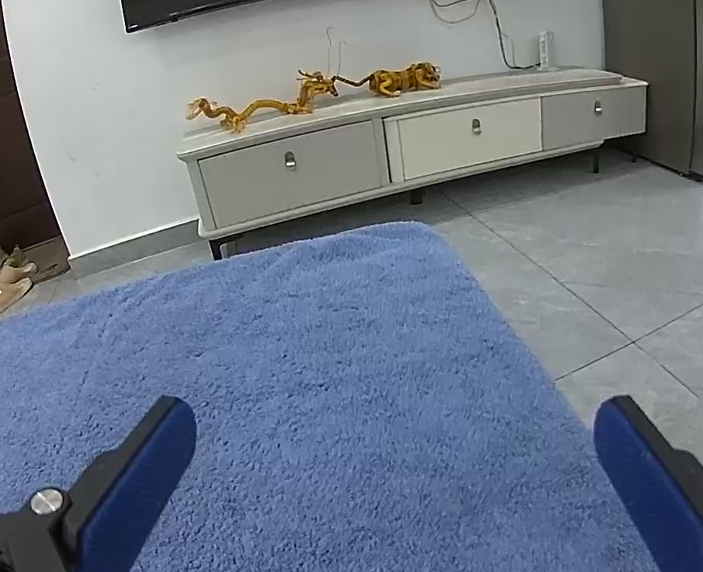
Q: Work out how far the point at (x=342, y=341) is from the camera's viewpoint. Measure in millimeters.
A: 343
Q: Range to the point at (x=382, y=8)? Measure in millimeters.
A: 1467
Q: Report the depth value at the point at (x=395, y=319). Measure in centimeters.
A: 35.3
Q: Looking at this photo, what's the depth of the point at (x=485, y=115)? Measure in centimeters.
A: 147.0
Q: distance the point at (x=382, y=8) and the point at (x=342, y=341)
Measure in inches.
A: 59.6
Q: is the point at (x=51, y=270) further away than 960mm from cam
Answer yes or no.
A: Yes
